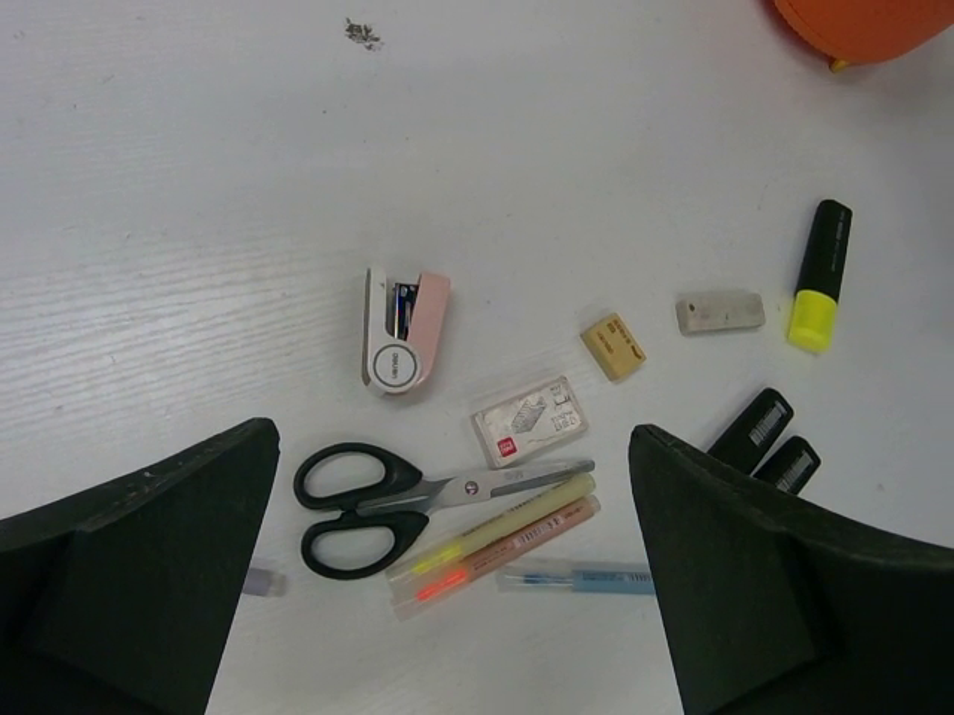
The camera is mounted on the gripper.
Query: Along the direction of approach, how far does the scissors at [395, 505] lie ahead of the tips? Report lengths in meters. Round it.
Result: 0.05
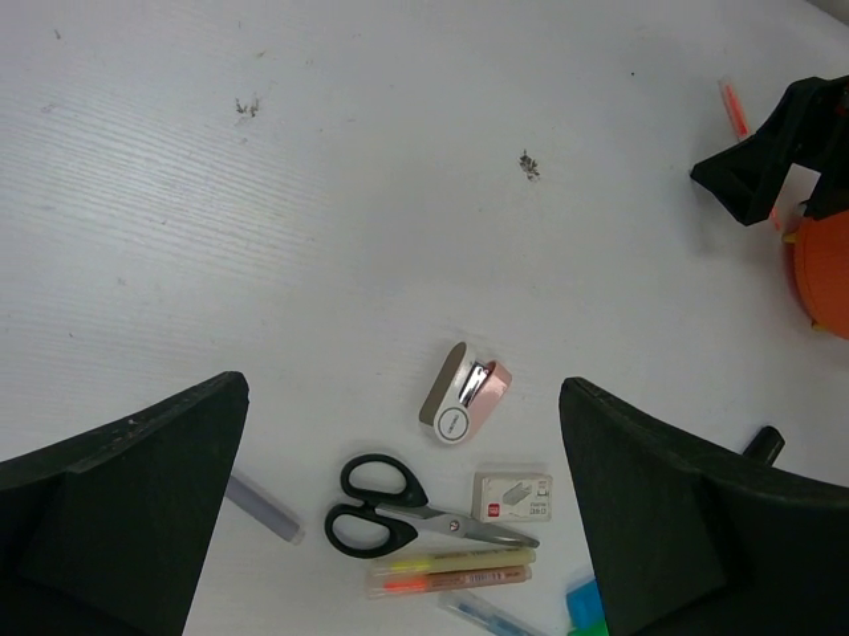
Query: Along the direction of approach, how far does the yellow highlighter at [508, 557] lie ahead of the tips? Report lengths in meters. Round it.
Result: 0.02
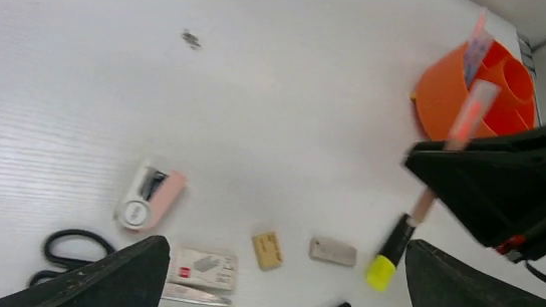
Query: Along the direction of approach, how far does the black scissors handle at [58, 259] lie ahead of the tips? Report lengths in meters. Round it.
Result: 0.07
